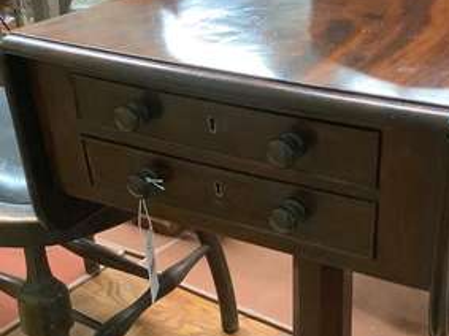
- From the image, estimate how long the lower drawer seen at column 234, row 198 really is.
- 32 centimeters
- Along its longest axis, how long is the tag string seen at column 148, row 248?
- 13 centimeters
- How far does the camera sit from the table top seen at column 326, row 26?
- 137 centimeters
